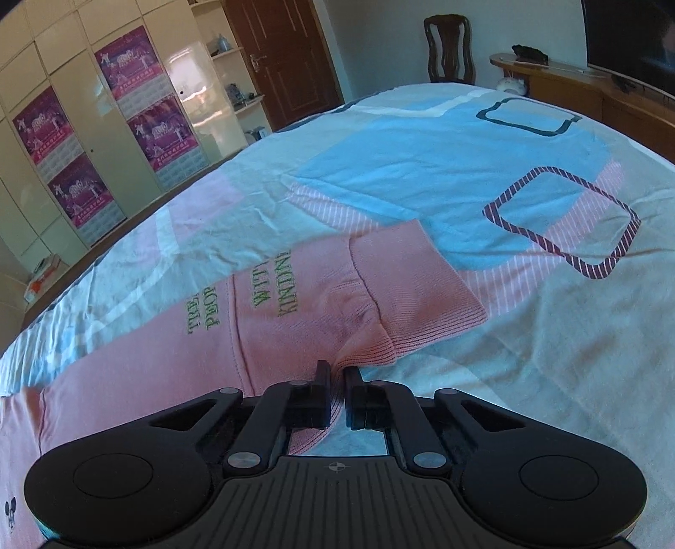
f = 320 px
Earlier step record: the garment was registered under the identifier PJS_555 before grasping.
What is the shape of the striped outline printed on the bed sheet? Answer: A rounded quadrilateral
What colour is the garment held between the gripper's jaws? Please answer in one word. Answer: Pink
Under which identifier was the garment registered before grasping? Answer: PJS_555
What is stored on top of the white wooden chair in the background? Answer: The wooden chair in the background is dark brown, not white, and nothing is visible on top of it.
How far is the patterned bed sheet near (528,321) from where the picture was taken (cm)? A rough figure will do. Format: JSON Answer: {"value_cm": 15}
